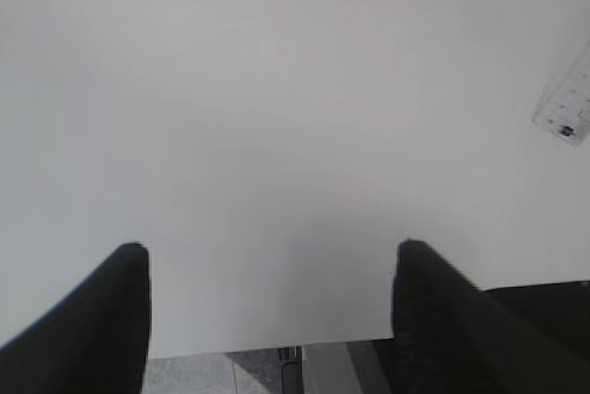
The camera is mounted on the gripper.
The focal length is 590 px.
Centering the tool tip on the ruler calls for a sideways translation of 0.171 m to the right.
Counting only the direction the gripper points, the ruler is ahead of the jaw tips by 0.219 m.
